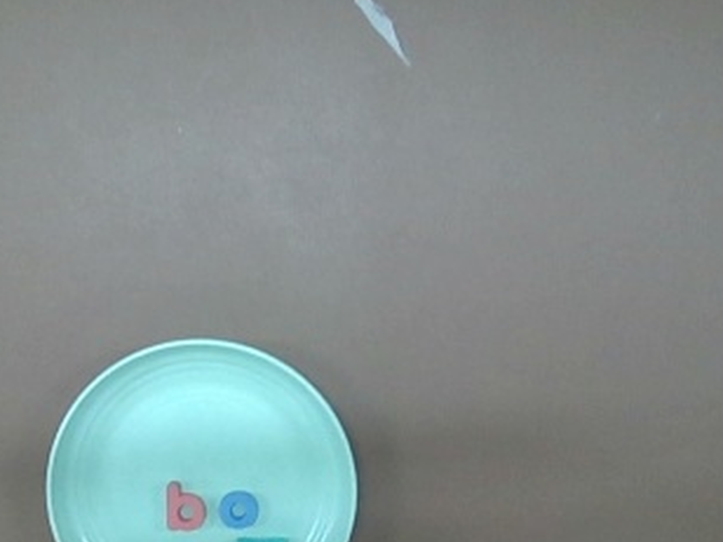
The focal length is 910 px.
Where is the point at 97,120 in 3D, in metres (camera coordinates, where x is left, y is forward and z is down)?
(0.169, 0.580, -0.096)

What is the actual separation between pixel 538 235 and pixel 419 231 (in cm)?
7.7

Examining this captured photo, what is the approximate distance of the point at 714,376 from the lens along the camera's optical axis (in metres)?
0.62

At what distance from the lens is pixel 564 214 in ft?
2.00

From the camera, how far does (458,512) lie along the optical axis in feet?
1.98

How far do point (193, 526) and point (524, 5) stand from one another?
0.40m

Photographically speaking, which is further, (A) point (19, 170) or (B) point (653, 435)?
(B) point (653, 435)

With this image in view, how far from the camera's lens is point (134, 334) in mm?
581

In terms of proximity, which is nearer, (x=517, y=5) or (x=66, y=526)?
(x=66, y=526)

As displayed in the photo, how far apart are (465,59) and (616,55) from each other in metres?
0.10

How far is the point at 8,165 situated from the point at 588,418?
412 mm

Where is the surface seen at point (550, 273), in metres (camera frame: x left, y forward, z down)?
(-0.120, 0.609, 0.003)

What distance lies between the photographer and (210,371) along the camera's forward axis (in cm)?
57.7

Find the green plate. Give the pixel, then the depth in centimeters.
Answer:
[104, 414], 56.7 centimeters

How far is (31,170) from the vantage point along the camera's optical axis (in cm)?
57.5

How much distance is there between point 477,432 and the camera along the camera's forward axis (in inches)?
23.79

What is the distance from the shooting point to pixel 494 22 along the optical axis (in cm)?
60.6
